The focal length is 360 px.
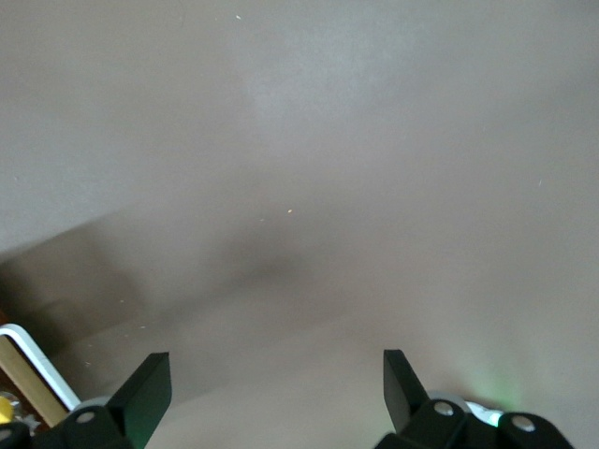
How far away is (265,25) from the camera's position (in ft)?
1.589

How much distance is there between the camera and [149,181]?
21.07 inches

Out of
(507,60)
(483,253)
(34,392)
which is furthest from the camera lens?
(483,253)

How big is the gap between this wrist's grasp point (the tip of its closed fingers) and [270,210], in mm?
400

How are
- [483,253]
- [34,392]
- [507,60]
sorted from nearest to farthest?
1. [34,392]
2. [507,60]
3. [483,253]

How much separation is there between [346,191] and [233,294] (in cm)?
24.5

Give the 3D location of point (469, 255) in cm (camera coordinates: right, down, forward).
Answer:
(27.1, 4.8, 58.3)

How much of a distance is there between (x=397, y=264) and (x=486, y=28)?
0.360m

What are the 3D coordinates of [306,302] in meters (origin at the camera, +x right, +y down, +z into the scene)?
(0.008, 0.126, 0.596)

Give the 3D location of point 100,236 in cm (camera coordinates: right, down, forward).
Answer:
(-31.0, 1.6, 55.5)

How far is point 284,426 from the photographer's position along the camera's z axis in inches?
26.08

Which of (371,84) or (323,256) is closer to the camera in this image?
(371,84)

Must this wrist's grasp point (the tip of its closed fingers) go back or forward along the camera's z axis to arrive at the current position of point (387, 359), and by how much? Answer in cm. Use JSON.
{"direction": "back", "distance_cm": 2.0}

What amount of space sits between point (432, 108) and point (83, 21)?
0.491 metres

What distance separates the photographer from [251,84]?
50.4cm

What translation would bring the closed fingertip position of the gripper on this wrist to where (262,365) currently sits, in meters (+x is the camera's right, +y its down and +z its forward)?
(-0.057, 0.182, 0.462)

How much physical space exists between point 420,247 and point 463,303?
130mm

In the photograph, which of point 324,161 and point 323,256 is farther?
point 323,256

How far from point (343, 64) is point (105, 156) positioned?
0.365 metres

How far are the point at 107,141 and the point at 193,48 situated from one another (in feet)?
0.595

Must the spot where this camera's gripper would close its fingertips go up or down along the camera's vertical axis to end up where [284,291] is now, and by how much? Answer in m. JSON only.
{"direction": "down", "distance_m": 0.047}

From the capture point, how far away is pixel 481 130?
1.739ft

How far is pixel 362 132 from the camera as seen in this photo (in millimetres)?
526

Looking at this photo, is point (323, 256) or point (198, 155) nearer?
point (198, 155)

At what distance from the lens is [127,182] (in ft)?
1.754

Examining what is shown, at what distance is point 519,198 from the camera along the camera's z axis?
56.0 cm

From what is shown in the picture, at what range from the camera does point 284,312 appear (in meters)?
0.600
